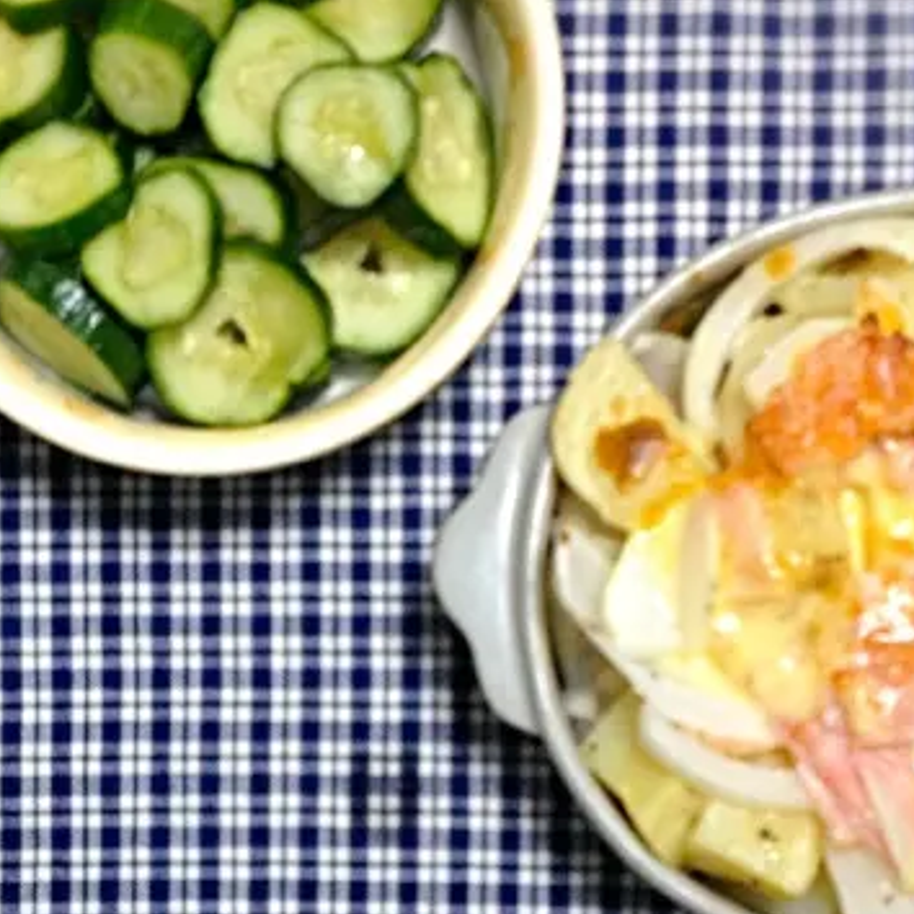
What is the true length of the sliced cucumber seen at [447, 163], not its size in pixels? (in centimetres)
I'd say 4 centimetres.

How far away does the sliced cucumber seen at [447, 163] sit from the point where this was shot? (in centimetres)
Looks like 54 centimetres.

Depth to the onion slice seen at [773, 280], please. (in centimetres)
Around 52 centimetres.

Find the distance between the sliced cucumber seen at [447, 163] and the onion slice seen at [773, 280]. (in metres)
0.06 metres or so.

